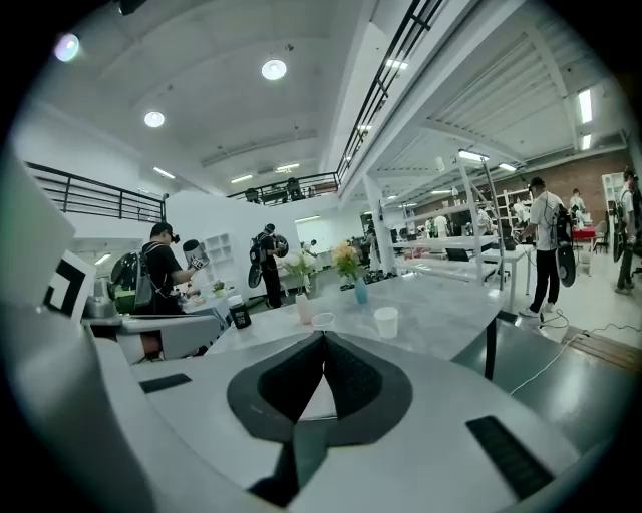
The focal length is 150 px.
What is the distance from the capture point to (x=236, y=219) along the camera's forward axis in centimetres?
352.3

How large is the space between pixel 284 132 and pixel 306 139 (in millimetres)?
996

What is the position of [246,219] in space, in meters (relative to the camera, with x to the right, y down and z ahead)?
(-2.004, -1.020, 3.586)

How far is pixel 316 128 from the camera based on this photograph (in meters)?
4.551

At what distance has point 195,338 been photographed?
123 mm

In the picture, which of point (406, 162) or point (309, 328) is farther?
point (406, 162)

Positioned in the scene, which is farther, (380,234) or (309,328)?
(380,234)

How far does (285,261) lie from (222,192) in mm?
6516

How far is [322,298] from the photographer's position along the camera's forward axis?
34.05 inches

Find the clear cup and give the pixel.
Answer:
(322, 321)

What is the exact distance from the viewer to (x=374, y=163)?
8.568 ft

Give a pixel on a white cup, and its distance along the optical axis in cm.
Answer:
[386,321], 37.8 cm

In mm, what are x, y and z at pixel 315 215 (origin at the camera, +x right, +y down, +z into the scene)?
(-314, -1603, 5434)

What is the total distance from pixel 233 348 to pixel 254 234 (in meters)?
3.573

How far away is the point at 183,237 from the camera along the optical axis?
10.477ft

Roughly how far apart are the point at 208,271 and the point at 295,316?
388.8cm

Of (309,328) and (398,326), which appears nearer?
(398,326)

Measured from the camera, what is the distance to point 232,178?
203.26 inches

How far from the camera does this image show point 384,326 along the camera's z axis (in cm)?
38.5
